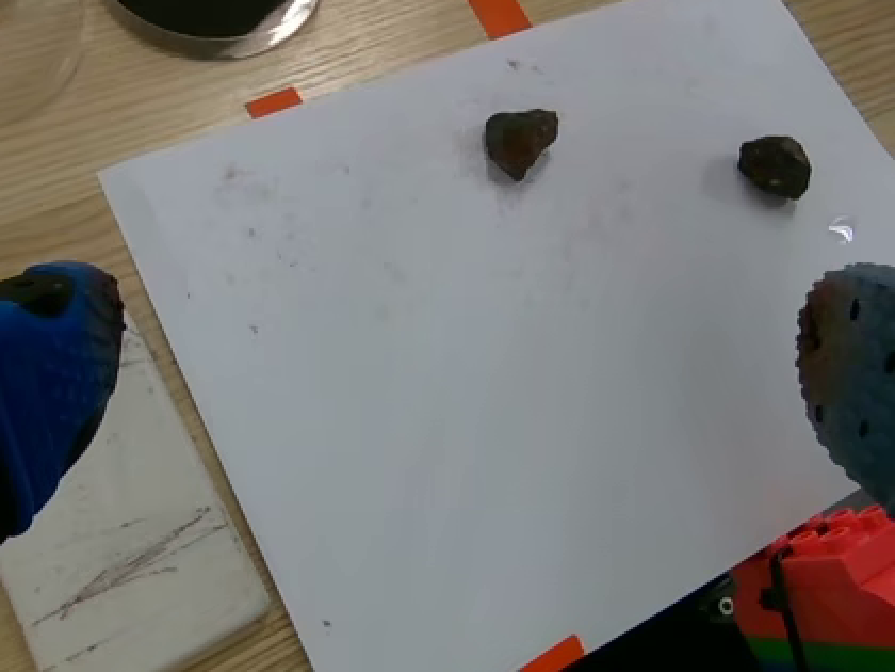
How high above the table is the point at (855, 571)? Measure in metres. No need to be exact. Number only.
0.04
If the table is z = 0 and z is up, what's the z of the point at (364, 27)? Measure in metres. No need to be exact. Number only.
0.00
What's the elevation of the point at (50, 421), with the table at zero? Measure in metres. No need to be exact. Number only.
0.17
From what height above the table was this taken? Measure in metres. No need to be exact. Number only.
0.27
